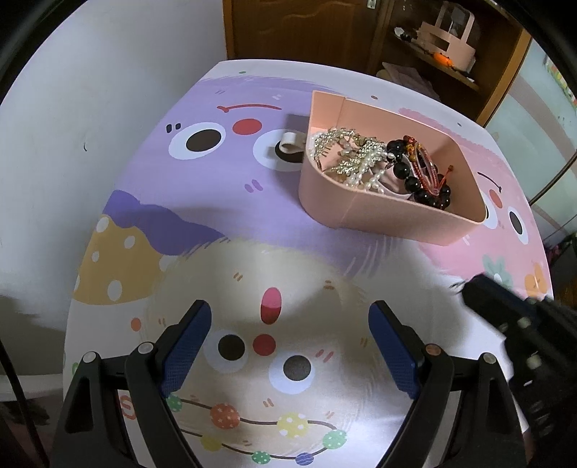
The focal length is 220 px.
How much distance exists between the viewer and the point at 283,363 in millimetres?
131

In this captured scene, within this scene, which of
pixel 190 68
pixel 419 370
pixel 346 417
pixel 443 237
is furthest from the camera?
pixel 190 68

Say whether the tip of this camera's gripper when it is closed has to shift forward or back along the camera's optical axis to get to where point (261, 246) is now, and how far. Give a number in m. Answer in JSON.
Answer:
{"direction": "forward", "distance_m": 0.034}

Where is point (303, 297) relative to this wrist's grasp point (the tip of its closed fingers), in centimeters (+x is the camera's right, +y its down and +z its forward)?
(1.2, 0.2, 2.0)

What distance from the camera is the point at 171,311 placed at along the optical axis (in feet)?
0.46

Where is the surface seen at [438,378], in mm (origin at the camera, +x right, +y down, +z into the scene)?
(52, 46, 52)

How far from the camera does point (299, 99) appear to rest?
26.0 cm

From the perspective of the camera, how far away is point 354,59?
36.41 inches

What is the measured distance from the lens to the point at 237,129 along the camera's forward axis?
0.22 metres

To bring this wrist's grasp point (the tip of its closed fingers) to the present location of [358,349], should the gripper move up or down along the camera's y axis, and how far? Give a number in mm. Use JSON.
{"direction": "down", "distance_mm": 38}

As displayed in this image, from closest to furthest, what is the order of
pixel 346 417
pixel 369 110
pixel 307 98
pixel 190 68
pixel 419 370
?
pixel 419 370 < pixel 346 417 < pixel 369 110 < pixel 307 98 < pixel 190 68

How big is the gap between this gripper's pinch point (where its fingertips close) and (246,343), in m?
0.04

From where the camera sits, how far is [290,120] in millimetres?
234

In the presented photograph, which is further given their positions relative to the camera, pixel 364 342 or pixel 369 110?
pixel 369 110

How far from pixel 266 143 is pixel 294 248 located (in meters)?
0.12

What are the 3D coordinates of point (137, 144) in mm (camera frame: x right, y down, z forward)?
(-551, -369, 622)

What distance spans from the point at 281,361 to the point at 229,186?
0.15m

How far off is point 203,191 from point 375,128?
0.19 meters

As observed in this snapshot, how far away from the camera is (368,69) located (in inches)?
37.70

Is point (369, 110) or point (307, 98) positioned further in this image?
point (307, 98)

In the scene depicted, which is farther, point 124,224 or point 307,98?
point 307,98

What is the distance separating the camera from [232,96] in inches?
10.14

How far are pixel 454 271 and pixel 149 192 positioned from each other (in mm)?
301

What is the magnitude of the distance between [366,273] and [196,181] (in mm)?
167

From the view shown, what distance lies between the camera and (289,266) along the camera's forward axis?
159 millimetres

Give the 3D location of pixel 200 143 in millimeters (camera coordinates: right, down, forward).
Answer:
(-94, -110, 211)

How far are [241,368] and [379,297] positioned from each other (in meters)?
0.11
